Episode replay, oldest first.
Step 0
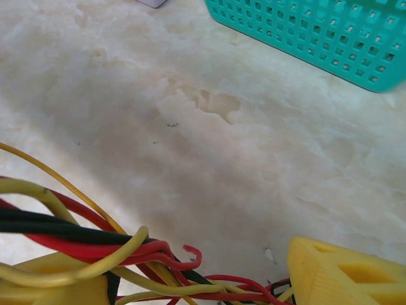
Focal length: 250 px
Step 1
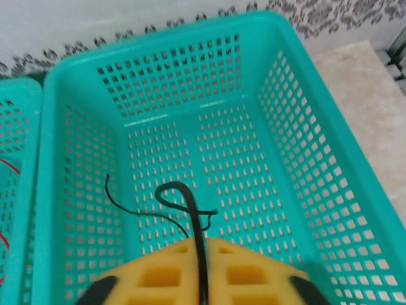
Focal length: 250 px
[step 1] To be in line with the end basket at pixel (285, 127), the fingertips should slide 9.3 cm right.
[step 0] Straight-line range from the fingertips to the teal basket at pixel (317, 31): 18.4 cm.
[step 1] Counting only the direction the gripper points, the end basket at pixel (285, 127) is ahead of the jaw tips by 19.6 cm.
